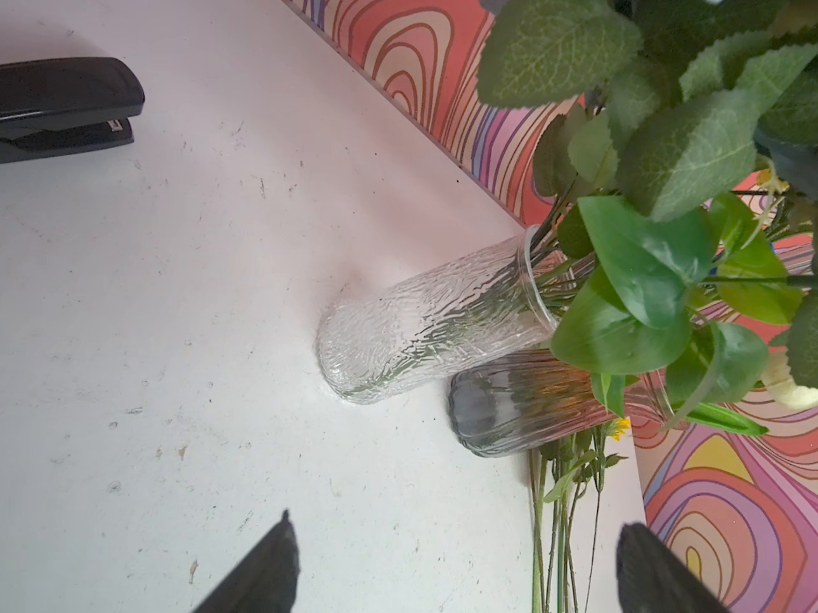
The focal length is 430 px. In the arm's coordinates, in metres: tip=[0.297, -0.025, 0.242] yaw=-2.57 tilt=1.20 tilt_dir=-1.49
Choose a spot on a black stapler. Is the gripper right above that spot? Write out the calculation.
Black stapler: pixel (19, 111)
Where the gripper would land: (121, 549)
Error right in the image: about -0.111 m
Error up in the image: about 0.178 m
Image right, in the arm's axes = (cos(yaw), sin(yaw)) = (cos(-2.57), sin(-2.57)) = (-0.841, -0.541)
Image up, in the arm's axes = (-sin(yaw), cos(yaw)) = (0.541, -0.841)
Move = error right * image right + error up * image up = -0.111 * (-0.841, -0.541) + 0.178 * (0.541, -0.841) = (0.190, -0.090) m
Target = tip + move = (0.297, -0.025) + (0.190, -0.090) = (0.487, -0.115) m
Distance to move = sqrt(0.190^2 + (-0.090)^2) = 0.210 m
Lined up (within 0.02 m)? 0.210 >= 0.02, so no
